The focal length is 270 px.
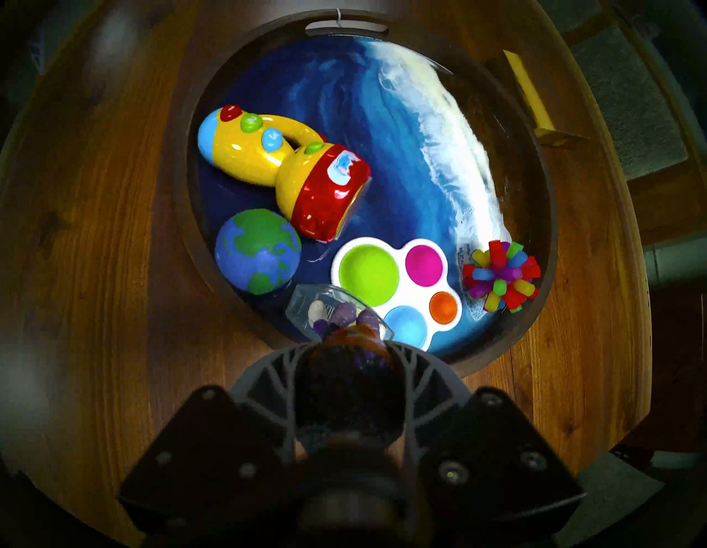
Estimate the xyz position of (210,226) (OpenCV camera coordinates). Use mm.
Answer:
(-123, -40, 231)

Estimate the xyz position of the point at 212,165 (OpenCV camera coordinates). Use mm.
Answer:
(-117, -91, 218)

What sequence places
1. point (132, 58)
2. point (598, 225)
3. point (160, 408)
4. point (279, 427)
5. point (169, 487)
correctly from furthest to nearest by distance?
1. point (598, 225)
2. point (132, 58)
3. point (160, 408)
4. point (279, 427)
5. point (169, 487)

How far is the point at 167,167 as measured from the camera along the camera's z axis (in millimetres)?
240

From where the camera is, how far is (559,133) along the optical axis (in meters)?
0.35

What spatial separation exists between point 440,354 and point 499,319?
8.4cm

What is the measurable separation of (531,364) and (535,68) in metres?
0.47

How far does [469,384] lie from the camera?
0.28 metres

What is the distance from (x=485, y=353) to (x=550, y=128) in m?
0.35

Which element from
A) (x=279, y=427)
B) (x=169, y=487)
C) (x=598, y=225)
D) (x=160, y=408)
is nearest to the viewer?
(x=169, y=487)

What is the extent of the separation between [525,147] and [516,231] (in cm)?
12.0

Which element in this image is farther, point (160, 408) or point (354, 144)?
point (354, 144)

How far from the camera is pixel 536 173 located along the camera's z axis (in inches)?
12.70

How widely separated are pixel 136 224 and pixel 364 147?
9.41 inches

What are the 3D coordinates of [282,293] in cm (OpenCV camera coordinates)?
(-5.9, 1.9, 23.9)

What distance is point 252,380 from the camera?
0.279ft

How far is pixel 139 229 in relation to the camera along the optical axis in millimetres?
225

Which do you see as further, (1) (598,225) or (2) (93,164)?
(1) (598,225)

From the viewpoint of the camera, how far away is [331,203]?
0.19 m

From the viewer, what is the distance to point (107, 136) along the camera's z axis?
0.23 metres

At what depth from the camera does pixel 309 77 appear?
281 mm

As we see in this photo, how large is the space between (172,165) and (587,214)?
23.12 inches
